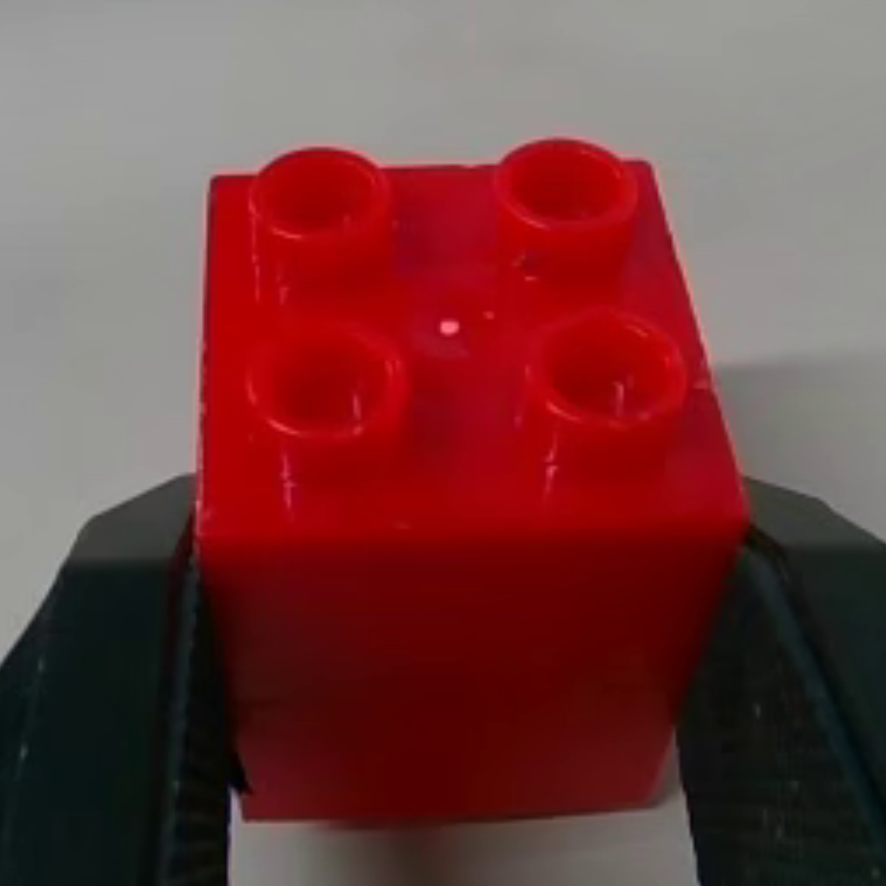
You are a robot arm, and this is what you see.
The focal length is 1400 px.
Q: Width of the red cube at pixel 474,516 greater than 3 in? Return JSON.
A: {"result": false}
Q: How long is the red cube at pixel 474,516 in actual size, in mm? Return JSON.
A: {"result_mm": 44}
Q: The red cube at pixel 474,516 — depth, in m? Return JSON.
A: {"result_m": 0.075}
